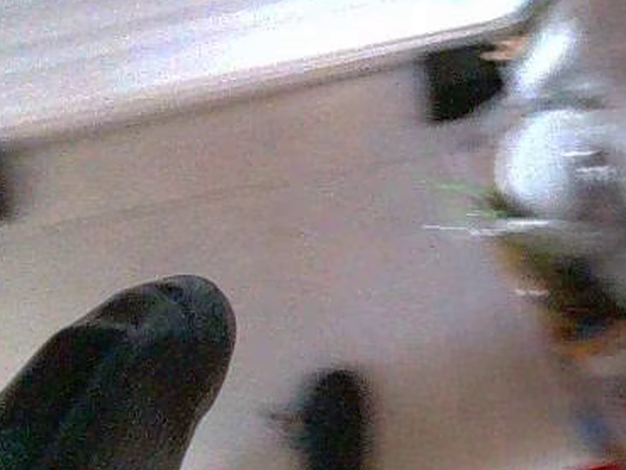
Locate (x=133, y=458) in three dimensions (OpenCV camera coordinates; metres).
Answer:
(-0.019, 0.024, 0.077)

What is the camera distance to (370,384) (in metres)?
0.666

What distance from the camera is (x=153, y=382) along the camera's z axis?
0.081m

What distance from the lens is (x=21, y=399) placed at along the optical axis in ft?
0.222

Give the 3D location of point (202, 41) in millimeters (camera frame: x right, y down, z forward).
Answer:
(-93, -164, 598)

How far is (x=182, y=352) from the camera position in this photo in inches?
3.42

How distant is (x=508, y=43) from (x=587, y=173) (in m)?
0.212

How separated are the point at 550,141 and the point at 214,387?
403 mm

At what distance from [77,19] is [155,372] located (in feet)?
1.966

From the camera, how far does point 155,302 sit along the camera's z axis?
0.088 m

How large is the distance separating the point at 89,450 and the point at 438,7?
0.553 meters

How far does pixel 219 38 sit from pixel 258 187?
0.495 feet

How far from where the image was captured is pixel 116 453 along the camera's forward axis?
7.3cm

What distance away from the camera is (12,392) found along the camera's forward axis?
6.9cm

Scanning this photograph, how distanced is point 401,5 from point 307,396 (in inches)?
14.61

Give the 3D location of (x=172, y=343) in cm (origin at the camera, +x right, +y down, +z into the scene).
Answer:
(-1.7, 1.3, 8.5)

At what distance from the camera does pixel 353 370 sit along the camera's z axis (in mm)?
669

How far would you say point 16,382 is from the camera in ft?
0.231
